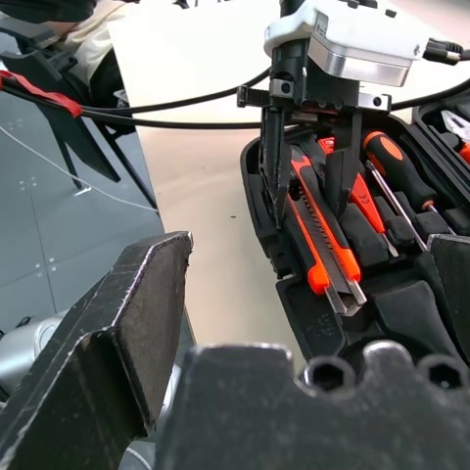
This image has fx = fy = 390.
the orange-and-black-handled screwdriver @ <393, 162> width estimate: 2.1cm
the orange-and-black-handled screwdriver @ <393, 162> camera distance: 28.7cm
